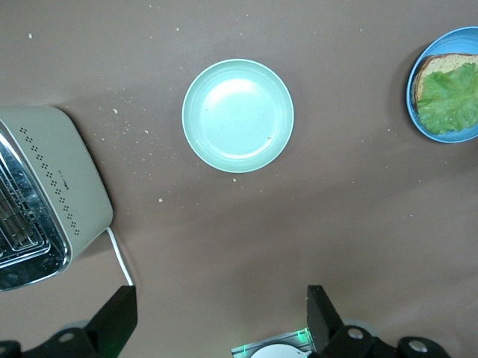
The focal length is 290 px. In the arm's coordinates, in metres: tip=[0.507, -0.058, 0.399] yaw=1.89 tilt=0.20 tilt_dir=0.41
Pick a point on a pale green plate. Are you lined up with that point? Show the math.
Pale green plate: at (237, 115)
Spot straight below the gripper: (231, 154)
Gap right in the picture ≈ 0.013 m
Gap up in the picture ≈ 0.072 m
Picture right, in the arm's axes = (cos(yaw), sin(yaw)) = (cos(1.89), sin(1.89)) = (-0.314, 0.949)
Picture up, in the arm's axes = (-sin(yaw), cos(yaw)) = (-0.949, -0.314)
Move = gap right × picture right + gap up × picture up = 0.013 × (-0.314, 0.949) + 0.072 × (-0.949, -0.314) = (-0.072, -0.010) m
Target = tip + move = (0.507, -0.058) + (-0.072, -0.010) = (0.435, -0.068) m
Distance to move = √((-0.072)² + (-0.010)²) = 0.073 m
Lined up (within 0.02 m)? 0.073 ≥ 0.02, so no
